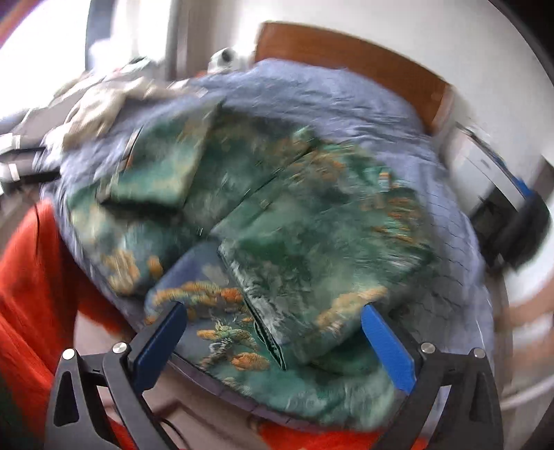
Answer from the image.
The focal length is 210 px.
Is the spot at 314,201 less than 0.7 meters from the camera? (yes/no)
yes
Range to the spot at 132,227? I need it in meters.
0.236 meters
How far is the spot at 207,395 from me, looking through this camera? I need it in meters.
0.528 meters
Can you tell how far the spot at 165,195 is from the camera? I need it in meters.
0.255 meters
